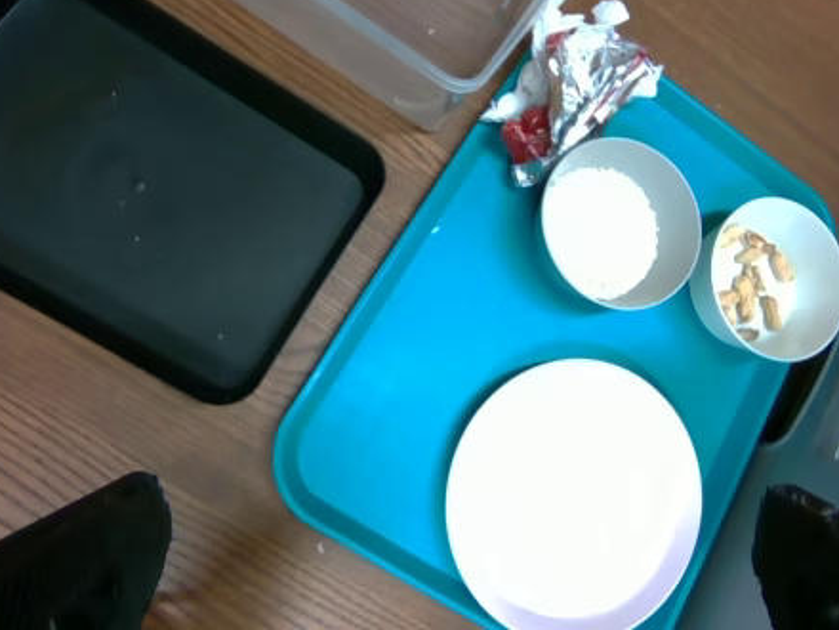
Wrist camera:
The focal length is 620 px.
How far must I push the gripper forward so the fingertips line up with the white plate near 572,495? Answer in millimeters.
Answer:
The white plate near 572,495: 251 millimeters.
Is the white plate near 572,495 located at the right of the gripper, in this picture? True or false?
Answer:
true
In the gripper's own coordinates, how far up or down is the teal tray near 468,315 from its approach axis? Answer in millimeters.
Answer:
Move the gripper 136 millimeters down.
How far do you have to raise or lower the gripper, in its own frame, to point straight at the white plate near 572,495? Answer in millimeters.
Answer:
You'd move 245 millimeters down.
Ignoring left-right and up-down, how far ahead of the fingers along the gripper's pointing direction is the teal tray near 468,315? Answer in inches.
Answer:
Approximately 12.2 inches.
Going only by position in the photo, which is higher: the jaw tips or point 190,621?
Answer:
In the photo, the jaw tips appear higher than point 190,621.
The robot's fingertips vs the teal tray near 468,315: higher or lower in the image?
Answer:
The robot's fingertips are lower in the image.
